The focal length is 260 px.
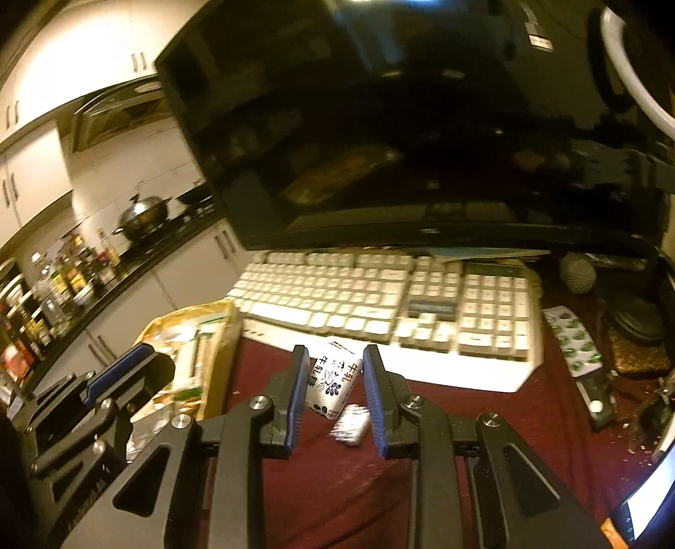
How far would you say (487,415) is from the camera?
0.222 ft

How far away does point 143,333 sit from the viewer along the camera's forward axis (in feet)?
1.141

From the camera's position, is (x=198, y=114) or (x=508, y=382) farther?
(x=198, y=114)

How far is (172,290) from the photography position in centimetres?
96.1

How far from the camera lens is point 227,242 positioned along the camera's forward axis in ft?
3.980

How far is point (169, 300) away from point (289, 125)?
976mm

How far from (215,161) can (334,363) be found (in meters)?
0.405

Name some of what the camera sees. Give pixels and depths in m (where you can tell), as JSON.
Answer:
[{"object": "small white wrapped candy", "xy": [352, 423], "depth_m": 0.197}, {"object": "green blister pack", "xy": [573, 342]}, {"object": "white keyboard", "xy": [380, 303], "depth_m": 0.291}, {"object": "white milk-candy packet", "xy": [333, 377], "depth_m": 0.115}]

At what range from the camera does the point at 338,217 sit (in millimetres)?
355

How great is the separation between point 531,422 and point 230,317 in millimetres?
372

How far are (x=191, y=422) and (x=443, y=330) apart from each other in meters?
0.244

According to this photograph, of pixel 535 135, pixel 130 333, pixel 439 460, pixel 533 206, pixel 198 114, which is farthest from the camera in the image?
pixel 130 333

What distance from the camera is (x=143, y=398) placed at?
0.092 metres

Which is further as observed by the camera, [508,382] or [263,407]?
[508,382]

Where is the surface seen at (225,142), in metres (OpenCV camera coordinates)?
(-0.173, -0.220, 0.335)

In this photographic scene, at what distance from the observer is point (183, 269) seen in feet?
3.312

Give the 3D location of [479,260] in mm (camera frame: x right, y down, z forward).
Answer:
(177, -29, 284)

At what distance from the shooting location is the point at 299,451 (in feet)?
0.649
